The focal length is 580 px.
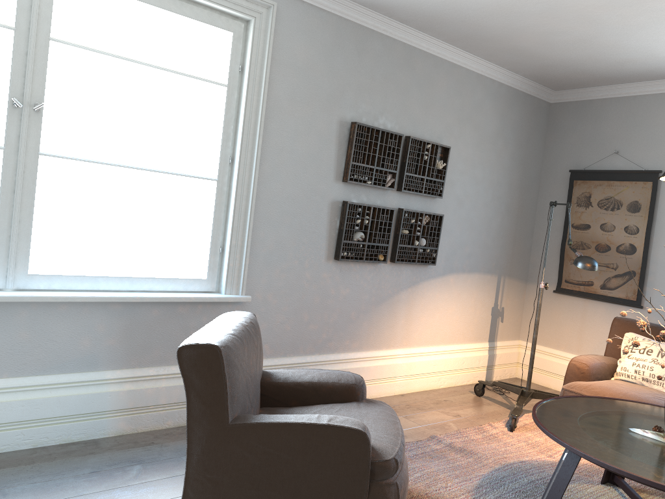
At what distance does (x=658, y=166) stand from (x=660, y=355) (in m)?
1.70

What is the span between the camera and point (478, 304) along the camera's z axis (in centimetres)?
512

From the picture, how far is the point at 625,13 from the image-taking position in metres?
3.47

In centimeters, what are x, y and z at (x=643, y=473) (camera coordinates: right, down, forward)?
(117, 86, 217)

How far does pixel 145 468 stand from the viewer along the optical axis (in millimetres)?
2790

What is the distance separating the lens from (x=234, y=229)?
137 inches

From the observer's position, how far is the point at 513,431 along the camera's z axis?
389 centimetres

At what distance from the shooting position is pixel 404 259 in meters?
4.39

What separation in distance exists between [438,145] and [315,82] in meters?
1.20

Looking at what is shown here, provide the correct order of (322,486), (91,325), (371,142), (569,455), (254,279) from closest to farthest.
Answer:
(322,486) → (569,455) → (91,325) → (254,279) → (371,142)

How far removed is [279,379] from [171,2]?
211 cm

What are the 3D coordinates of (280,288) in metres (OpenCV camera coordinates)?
(-0.34, 0.28, 3.76)

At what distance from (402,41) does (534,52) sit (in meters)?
1.03

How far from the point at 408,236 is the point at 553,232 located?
182cm

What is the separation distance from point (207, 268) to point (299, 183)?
821 mm

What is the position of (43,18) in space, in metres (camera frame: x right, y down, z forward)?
(-1.39, -1.09, 2.77)

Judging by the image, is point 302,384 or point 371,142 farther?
point 371,142

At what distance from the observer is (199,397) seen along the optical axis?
2.14 metres

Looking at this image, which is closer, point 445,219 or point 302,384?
point 302,384

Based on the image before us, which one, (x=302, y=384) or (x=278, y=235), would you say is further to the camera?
(x=278, y=235)

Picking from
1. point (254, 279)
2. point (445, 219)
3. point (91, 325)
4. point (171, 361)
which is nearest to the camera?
point (91, 325)

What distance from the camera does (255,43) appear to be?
3438 mm

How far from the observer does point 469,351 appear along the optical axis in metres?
5.07
